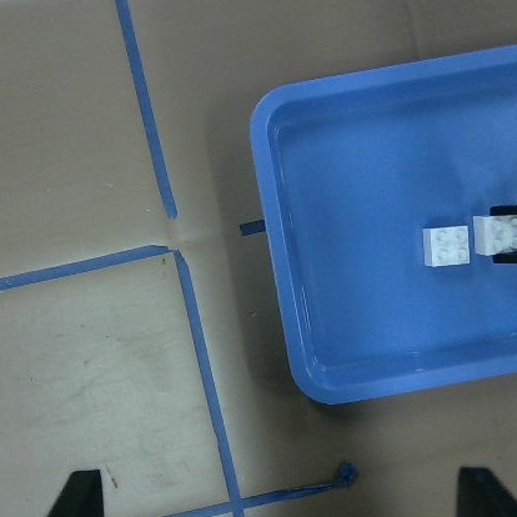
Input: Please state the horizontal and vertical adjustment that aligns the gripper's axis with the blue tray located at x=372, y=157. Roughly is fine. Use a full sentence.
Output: The in-plane displacement from the gripper axis to the blue tray located at x=372, y=157 amounts to 0.10 meters right and 0.11 meters up.
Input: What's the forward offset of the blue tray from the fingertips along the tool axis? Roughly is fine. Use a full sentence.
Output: Counting only the direction the gripper points, the blue tray is ahead of the jaw tips by 0.35 meters.
